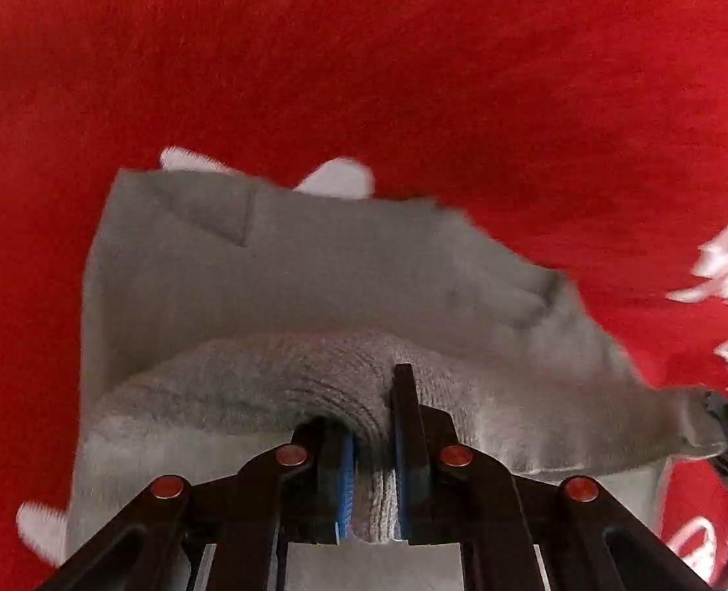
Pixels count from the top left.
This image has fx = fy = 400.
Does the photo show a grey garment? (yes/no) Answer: yes
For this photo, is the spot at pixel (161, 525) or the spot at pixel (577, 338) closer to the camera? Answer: spot at pixel (161, 525)
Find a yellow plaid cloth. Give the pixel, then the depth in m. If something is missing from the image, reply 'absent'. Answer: absent
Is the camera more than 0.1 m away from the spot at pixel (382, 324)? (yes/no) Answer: yes
